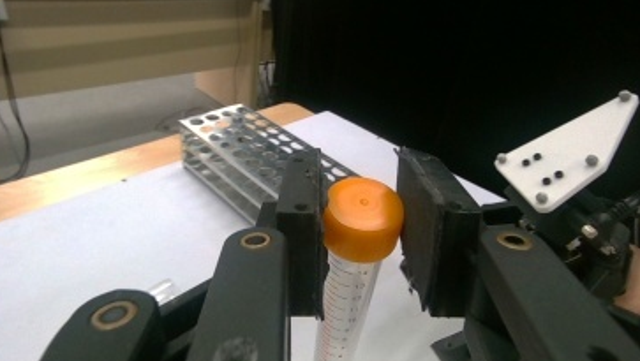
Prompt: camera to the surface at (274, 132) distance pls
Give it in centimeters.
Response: 49.6 cm

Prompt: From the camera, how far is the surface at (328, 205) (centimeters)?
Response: 10.3 cm

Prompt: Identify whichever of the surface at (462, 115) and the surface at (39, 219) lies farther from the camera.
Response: The surface at (462, 115)

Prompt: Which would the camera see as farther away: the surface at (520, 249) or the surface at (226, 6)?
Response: The surface at (226, 6)

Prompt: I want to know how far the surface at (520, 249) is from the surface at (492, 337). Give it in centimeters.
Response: 1.8 cm

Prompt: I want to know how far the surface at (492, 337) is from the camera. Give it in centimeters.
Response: 7.2 cm

